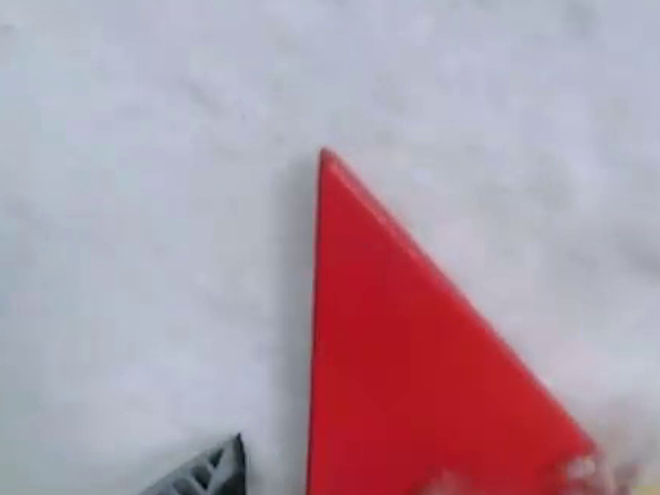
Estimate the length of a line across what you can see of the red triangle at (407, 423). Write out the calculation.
Real size ~ 4.0 cm
Opposite edges: (311, 420), (580, 430)
Apparent size = sqrt((580 - 311)**2 + (430 - 420)**2) = 269 px
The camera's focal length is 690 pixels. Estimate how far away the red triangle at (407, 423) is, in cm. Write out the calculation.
Depth = focal length * real size / apparent size = 690 * 4.0 / 269 = 10.3 cm
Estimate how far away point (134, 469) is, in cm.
12.4
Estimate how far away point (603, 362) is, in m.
0.105
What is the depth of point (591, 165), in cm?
9.5
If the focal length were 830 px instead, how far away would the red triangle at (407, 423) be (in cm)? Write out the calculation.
Depth = focal length * real size / apparent size = 830 * 4.0 / 269 = 12.3 cm
